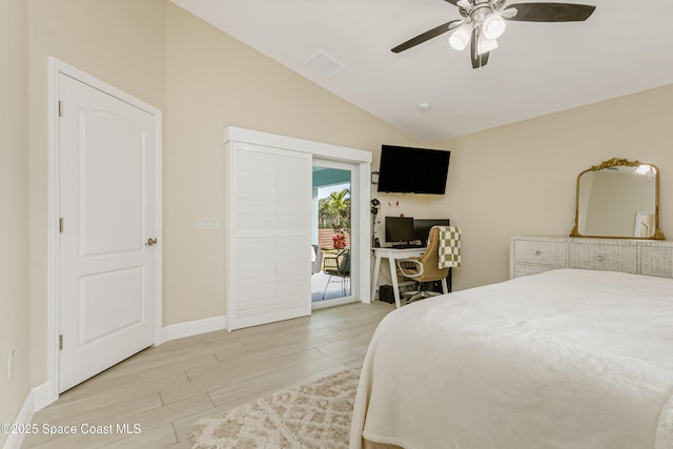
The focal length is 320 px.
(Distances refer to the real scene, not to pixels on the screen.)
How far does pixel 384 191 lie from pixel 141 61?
9.95 feet

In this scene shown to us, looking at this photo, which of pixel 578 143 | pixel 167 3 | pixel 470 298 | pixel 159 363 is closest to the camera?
pixel 470 298

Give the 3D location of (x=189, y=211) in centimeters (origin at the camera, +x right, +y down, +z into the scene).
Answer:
(-142, -12, 306)

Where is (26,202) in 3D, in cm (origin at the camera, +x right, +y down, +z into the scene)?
(-175, -12, 179)

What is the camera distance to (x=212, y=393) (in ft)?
6.57

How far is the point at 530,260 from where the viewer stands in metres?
3.53

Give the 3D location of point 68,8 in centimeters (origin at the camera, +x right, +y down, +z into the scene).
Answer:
(-177, -142, 209)

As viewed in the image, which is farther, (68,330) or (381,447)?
(68,330)

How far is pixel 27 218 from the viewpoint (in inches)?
70.9

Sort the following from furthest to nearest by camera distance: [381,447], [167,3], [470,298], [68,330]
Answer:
[167,3], [68,330], [470,298], [381,447]

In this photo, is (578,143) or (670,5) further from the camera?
(578,143)

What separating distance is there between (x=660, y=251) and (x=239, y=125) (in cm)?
409

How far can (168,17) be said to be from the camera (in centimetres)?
295

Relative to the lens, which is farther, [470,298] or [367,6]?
[367,6]

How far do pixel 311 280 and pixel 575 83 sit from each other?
3.57 metres

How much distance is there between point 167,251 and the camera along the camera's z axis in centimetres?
294

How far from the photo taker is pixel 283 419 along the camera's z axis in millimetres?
1706

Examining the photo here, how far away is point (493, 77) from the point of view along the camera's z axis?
129 inches

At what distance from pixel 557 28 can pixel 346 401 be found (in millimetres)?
3216

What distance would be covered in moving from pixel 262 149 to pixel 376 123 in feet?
6.17

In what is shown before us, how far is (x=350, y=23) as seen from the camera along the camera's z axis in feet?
9.54

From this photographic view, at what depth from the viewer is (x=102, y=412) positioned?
182 centimetres

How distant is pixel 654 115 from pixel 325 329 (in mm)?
3796
